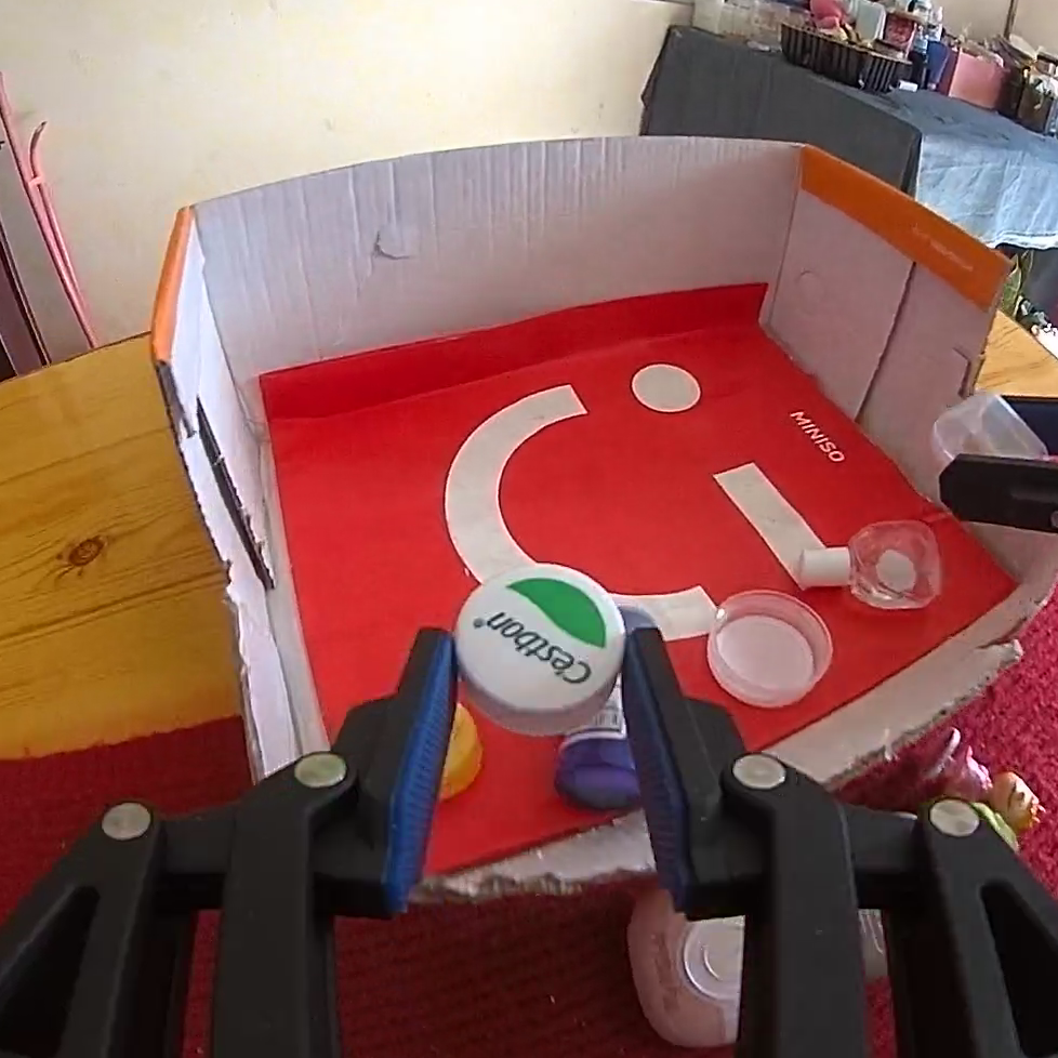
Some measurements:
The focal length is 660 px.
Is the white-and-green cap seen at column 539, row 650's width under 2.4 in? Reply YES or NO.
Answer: YES
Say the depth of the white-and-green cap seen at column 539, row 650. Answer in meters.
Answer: 0.113 m
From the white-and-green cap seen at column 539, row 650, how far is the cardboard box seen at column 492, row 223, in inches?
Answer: 7.9 in
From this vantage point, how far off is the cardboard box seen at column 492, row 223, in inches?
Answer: 10.2 in
